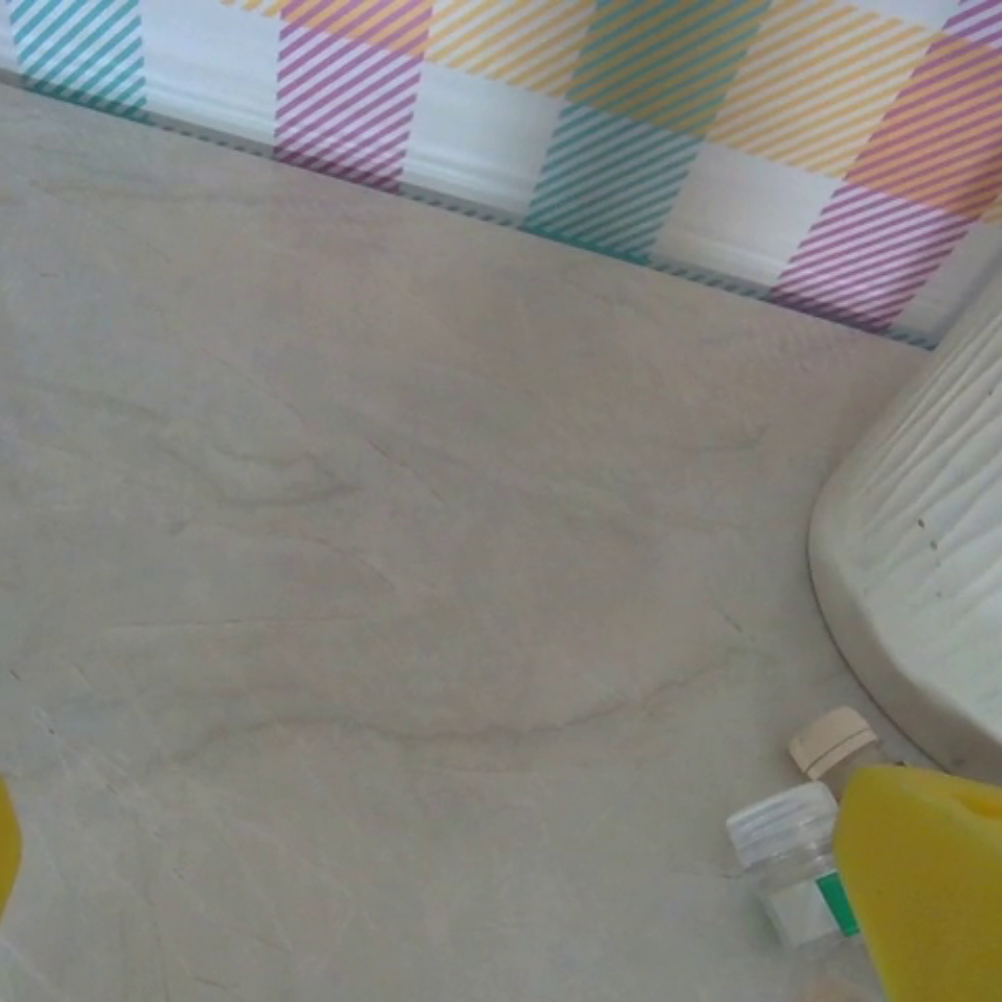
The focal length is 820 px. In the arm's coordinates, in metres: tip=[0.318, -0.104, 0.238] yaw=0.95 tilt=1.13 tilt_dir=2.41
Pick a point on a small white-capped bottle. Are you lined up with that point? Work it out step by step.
Small white-capped bottle: pixel (790, 852)
Going straight down, the gripper lands: below the image
Error right in the image ≈ 0.174 m
Error up in the image ≈ 0.048 m
Image right, in the arm's axes = (cos(yaw), sin(yaw)) = (cos(0.95), sin(0.95)) = (0.582, 0.813)
Image up, in the arm's axes = (-sin(yaw), cos(yaw)) = (-0.813, 0.582)
Move = error right * image right + error up * image up = 0.174 * (0.582, 0.813) + 0.048 * (-0.813, 0.582) = (0.062, 0.169) m
New position = tip + move = (0.318, -0.104) + (0.062, 0.169) = (0.380, 0.065) m
Length of the move = sqrt(0.062^2 + 0.169^2) = 0.180 m
Lined up (within 0.02 m)? 0.180 >= 0.02, so no
